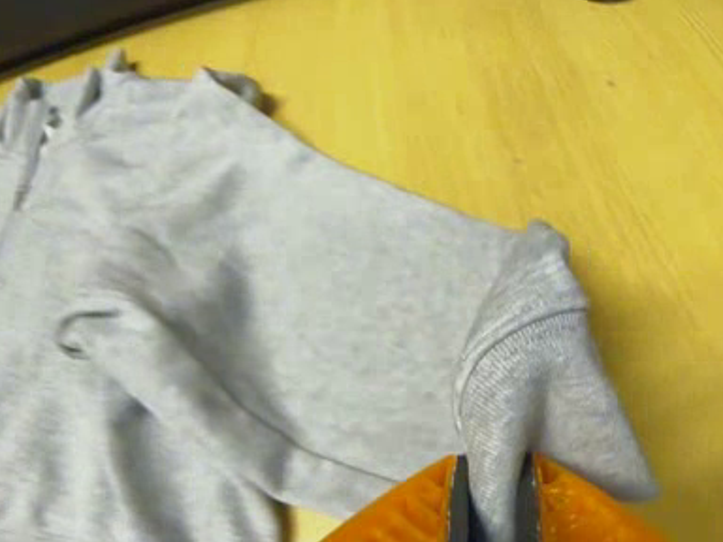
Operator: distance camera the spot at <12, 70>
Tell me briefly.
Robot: About 23.6 inches from the camera.
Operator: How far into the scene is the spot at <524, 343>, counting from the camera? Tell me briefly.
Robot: Estimated at 6.1 inches.
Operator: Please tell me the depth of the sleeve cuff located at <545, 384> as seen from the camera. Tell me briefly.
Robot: Roughly 6.0 inches from the viewpoint.
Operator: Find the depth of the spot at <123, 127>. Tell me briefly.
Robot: 17.6 inches from the camera.
